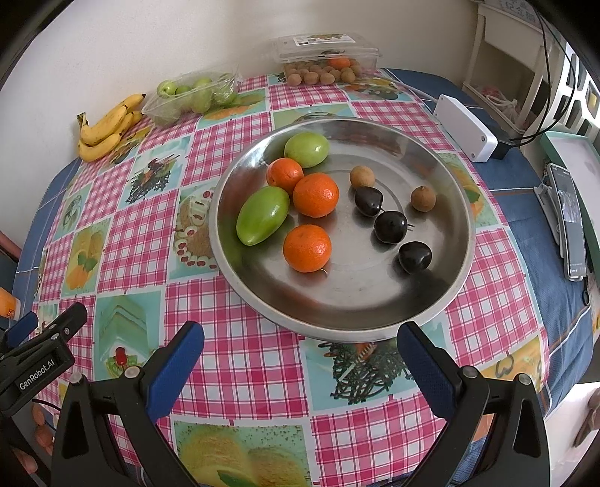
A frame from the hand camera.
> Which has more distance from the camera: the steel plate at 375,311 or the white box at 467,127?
white box
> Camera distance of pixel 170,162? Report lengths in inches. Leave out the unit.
11.0
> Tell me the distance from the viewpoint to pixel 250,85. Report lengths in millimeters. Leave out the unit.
366
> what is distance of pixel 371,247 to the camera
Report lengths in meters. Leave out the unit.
0.195
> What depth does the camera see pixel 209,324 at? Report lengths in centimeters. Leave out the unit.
18.0
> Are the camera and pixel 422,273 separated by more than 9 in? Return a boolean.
false
